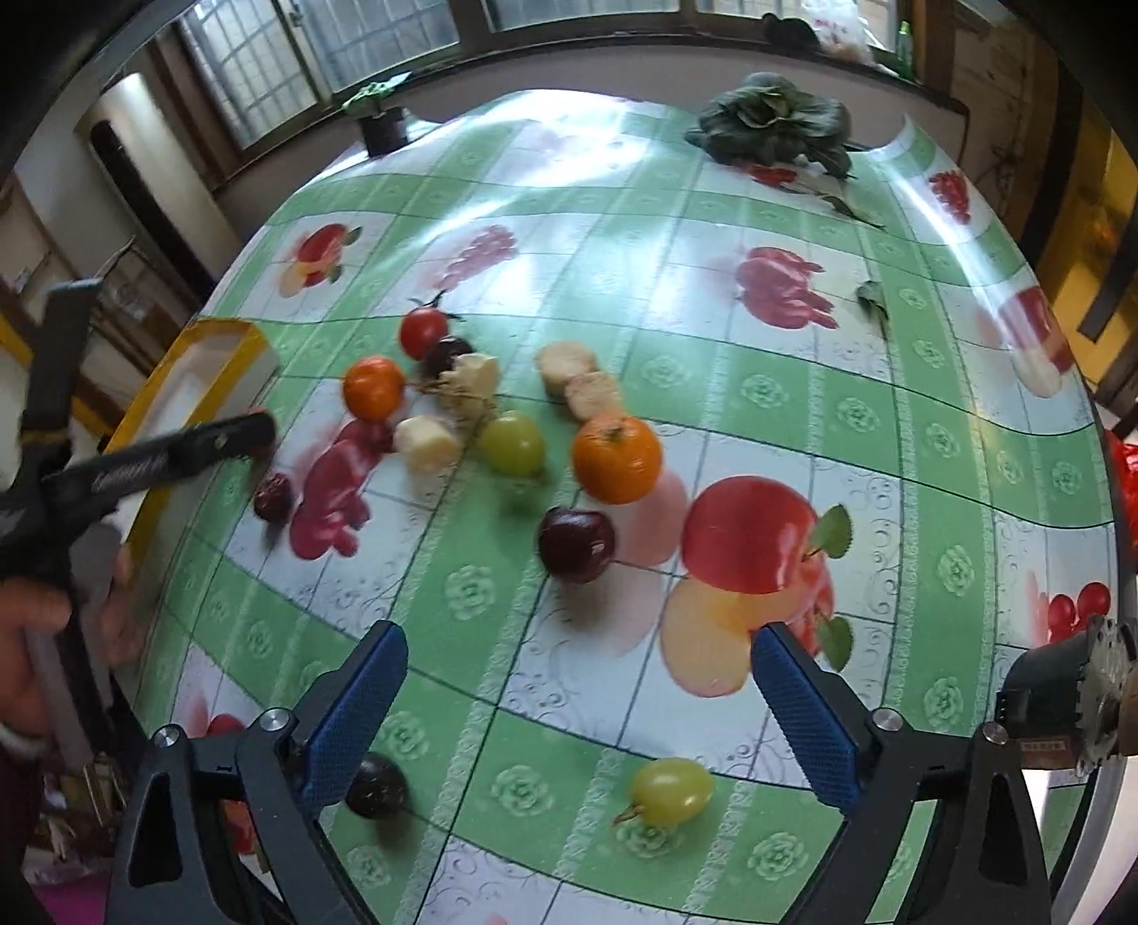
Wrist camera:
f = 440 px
Would you mind estimating how wide the dark plum is (m)? Reply in plain English.
Probably around 0.029 m.
Would you say the dark plum or the green grape is farther from the camera? Reply in plain English.
The dark plum lies farther out.
The dark round fruit is how far from the camera (m)? Reply in plain English.
I'd say 0.130 m.
